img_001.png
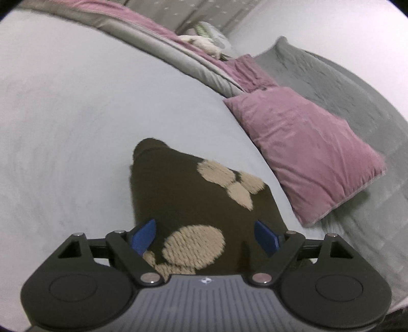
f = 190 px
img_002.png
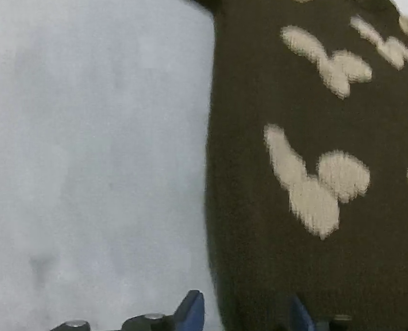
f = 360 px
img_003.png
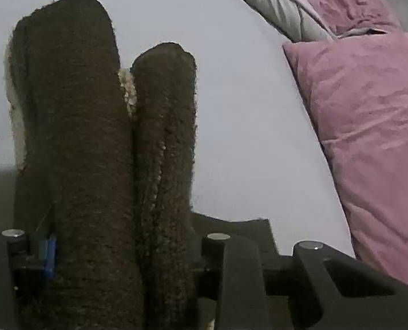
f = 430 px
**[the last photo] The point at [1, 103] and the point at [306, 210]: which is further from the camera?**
the point at [306, 210]

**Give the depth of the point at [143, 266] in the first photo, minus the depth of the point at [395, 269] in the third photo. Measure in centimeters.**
-54.0 cm

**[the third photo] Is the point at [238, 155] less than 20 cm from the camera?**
no

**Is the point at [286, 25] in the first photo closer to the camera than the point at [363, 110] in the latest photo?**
no

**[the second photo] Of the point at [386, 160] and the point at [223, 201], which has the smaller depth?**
the point at [223, 201]

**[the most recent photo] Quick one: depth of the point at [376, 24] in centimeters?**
106.1 cm

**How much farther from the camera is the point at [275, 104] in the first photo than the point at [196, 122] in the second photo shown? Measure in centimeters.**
43.0 cm

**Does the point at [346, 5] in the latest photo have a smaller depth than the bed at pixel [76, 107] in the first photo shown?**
no

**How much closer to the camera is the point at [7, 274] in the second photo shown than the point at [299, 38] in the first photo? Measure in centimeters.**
96.8 cm

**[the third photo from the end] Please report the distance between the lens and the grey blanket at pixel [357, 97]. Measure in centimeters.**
66.7 cm

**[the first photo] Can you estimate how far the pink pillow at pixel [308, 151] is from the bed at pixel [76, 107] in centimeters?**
60.4 cm

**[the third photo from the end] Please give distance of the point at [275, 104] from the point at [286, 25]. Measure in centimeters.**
137.7 cm

